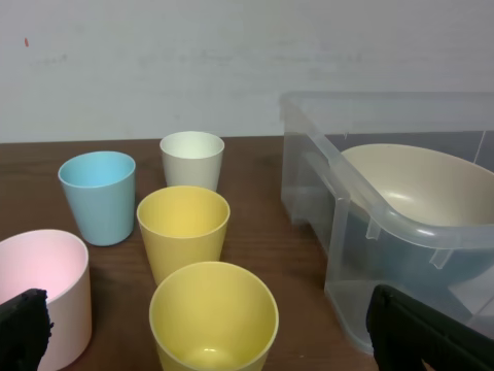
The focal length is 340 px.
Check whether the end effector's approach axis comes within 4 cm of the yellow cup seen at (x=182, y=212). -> no
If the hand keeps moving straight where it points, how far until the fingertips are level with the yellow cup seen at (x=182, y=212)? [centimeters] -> roughly 20.3 cm
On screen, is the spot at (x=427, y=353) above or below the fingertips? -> below
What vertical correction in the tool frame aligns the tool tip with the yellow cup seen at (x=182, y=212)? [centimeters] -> down by 9.0 cm
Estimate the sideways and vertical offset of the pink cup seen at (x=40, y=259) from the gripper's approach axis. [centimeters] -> left by 12.5 cm, then down by 9.3 cm
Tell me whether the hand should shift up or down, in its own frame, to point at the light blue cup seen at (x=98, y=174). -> down
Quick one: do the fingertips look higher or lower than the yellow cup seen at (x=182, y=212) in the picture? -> lower
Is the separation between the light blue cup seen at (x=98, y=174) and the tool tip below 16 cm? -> no
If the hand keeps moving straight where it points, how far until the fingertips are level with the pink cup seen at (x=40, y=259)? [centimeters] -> roughly 13.6 cm
